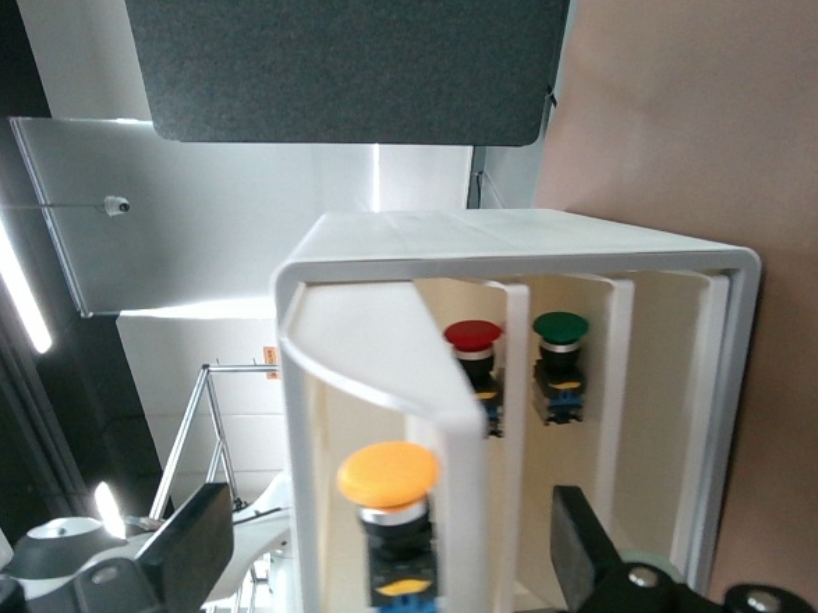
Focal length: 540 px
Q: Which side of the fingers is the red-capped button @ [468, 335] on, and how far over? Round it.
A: 4 cm to the right.
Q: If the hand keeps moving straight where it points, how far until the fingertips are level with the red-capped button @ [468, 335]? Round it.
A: 19 cm.
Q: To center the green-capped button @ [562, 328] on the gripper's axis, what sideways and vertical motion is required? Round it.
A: 11 cm to the right, 3 cm up.
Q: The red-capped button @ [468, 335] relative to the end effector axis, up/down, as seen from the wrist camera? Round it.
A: 3 cm up.
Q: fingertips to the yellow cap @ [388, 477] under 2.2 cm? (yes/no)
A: No.
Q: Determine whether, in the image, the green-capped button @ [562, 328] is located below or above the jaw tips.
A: Above.
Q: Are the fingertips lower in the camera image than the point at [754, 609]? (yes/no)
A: No.
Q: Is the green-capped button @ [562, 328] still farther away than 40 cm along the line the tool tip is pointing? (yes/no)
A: No.
